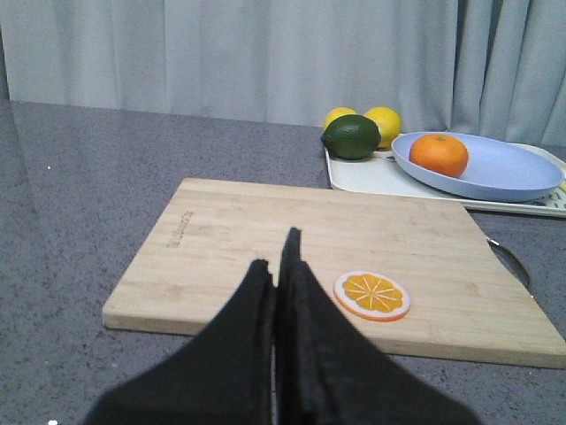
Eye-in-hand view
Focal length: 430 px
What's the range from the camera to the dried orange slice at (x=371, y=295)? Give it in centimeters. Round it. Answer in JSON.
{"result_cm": 33}
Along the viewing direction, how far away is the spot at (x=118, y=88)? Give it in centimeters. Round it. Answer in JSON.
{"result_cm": 80}
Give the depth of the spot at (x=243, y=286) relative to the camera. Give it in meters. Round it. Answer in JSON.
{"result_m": 0.10}
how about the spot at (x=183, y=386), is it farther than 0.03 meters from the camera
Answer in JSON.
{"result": true}
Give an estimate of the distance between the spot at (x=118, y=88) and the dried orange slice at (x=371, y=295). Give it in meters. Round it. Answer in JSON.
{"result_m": 0.65}
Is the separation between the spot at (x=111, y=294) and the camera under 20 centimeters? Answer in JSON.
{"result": false}
